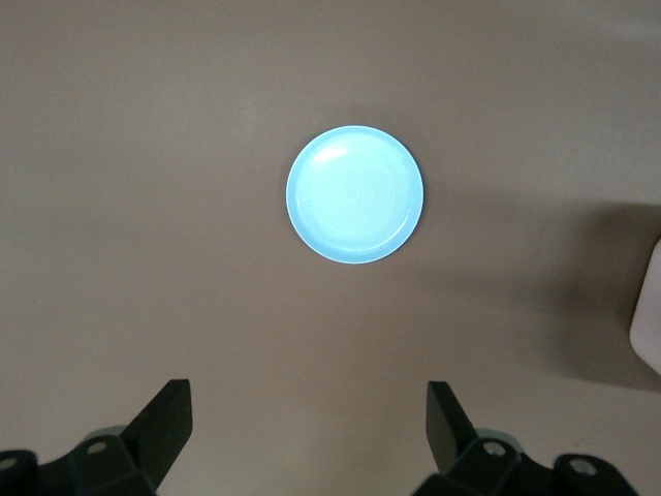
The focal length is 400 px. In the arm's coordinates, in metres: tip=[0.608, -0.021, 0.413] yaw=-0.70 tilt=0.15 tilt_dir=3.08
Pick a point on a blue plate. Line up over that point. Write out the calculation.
Blue plate: pixel (355, 192)
Going straight down, the gripper lands at: (361, 245)
Gap right in the picture ≈ -0.006 m
Gap up in the picture ≈ 0.074 m
Picture right, in the arm's axes = (cos(yaw), sin(yaw)) = (cos(-0.70), sin(-0.70)) = (0.765, -0.644)
Picture up, in the arm's axes = (-sin(yaw), cos(yaw)) = (0.644, 0.765)
Move = gap right * picture right + gap up * picture up = -0.006 * (0.765, -0.644) + 0.074 * (0.644, 0.765) = (0.043, 0.060) m
New position = tip + move = (0.608, -0.021) + (0.043, 0.060) = (0.651, 0.039) m
Distance to move = sqrt(0.043^2 + 0.060^2) = 0.074 m
Lined up before the move (within 0.02 m)? 0.074 >= 0.02, so no
